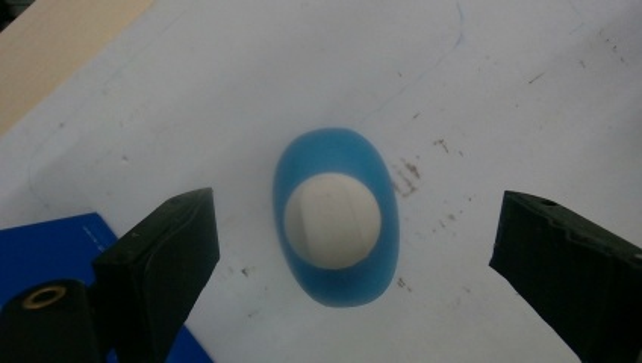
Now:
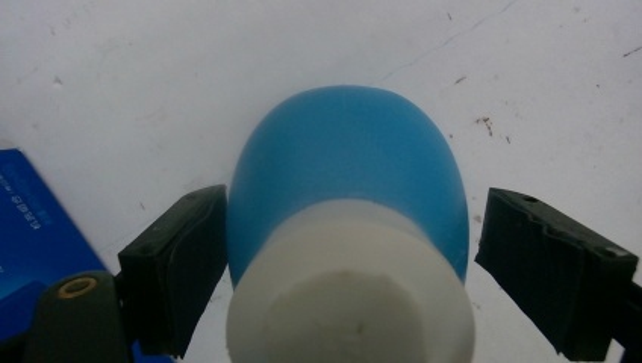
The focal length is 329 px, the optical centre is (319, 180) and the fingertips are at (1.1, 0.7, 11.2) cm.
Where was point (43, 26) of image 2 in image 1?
[114, 121]
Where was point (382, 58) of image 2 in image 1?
[356, 108]
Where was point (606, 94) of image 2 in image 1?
[524, 110]
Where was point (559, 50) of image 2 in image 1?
[482, 85]
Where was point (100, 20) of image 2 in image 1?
[154, 112]
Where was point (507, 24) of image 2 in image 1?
[442, 73]
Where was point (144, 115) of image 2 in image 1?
[188, 175]
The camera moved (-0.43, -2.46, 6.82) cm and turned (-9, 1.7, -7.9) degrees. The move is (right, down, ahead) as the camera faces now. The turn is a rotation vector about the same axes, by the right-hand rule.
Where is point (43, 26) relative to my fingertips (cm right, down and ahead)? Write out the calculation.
Same point in image 1: (114, 121)
Lens distortion: small
Without the rotation = (114, 121) rotated by (9, -1.7, 7.9) degrees = (104, 33)
Disparity in x = 104 - 43 = 61 px
Pixels from centre = 104 - 319 = -215 px
Depth = (focal length · move right - pixels from centre · move ahead) / disparity = (329 · (-0.43) - (-215) · 6.82) / 61 = (-141.47 - (-1466.3)) / 61 = 1324.83 / 61 = 21.7 cm
Right of the camera ≈ -18.4 cm
Down from the camera ≈ -10.4 cm
From the fingertips = (right, down, depth) - fingertips = (-18.4, -10.4, 21.7) - (1.1, 0.7, 11.2) = (-19.5, -11.1, 10.5) cm
Between the fingers? no
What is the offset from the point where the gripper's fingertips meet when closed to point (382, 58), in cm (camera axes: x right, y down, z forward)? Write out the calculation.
Same point in image 1: (356, 108)
Lens distortion: small
Without the rotation = (356, 108) rotated by (9, -1.7, 7.9) degrees = (361, 57)
Disparity in x = 361 - 382 = -21 px
Pixels from centre = 361 - 319 = 42 px
Depth = (focal length · move right - pixels from centre · move ahead) / disparity = (329 · (-0.43) - 42 · 6.82) / (-21) = (-141.47 - 286.44) / (-21) = -427.91 / (-21) = 20.4 cm
Right of the camera = (x - centre x) · depth / focal length = (382 - 319) · 20.4 / 329 = 3.9 cm
Down from the camera = (y - centre y) · depth / focal length = (58 - 180) · 20.4 / 329 = -7.6 cm
From the fingertips = (right, down, depth) - fingertips = (3.9, -7.6, 20.4) - (1.1, 0.7, 11.2) = (2.8, -8.3, 9.2) cm
Between the fingers? no
